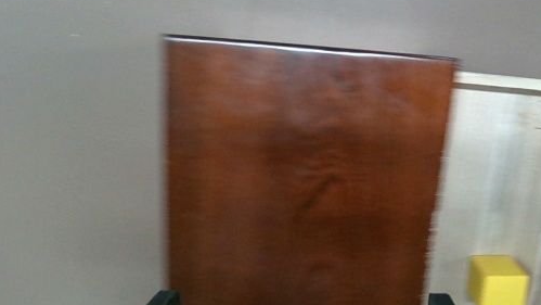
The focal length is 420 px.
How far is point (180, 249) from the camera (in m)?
0.403
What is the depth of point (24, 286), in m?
0.647
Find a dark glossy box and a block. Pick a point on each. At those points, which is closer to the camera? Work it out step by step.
Dark glossy box: pixel (306, 205), depth ≈ 39.2 cm
Block: pixel (497, 283), depth ≈ 46.4 cm
Comparison: 39.2 < 46.4
Closer to the camera: dark glossy box
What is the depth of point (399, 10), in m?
0.553
